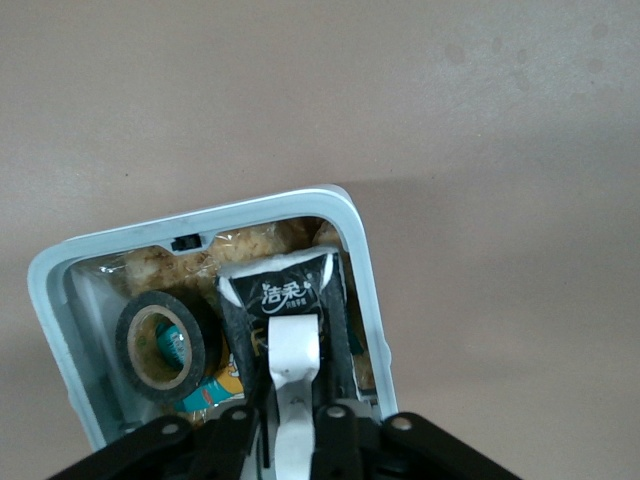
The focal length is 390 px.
nearer the camera? the point at (x=564, y=104) or the black tape roll seen at (x=161, y=345)

black tape roll seen at (x=161, y=345)

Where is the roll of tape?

The roll of tape is in the plastic bin, to the left of the black packet with white writing.

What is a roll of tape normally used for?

Sticking, sealing or wrapping things

is the camera less than 0.06 metres away from the point seen at (x=296, y=366)

nope

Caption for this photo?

A gripper reaches over an open plastic bin holding assorted small items on a plain beige surface.

